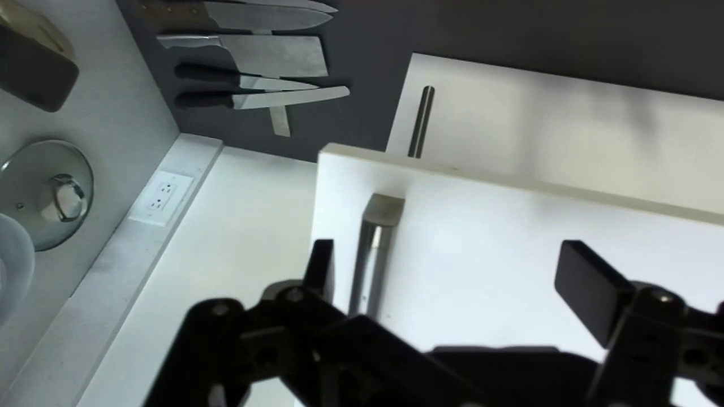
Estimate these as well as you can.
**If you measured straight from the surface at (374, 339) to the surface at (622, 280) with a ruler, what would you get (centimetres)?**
Straight line: 8.5 centimetres.

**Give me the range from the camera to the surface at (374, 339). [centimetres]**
Maybe 8.9 centimetres.

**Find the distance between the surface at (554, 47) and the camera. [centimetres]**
It's about 57.2 centimetres away.

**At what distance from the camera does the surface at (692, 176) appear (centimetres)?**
Looks like 50.5 centimetres.

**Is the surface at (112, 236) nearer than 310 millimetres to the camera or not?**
nope

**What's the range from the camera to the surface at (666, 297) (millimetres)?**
The surface at (666, 297) sits about 113 millimetres away.

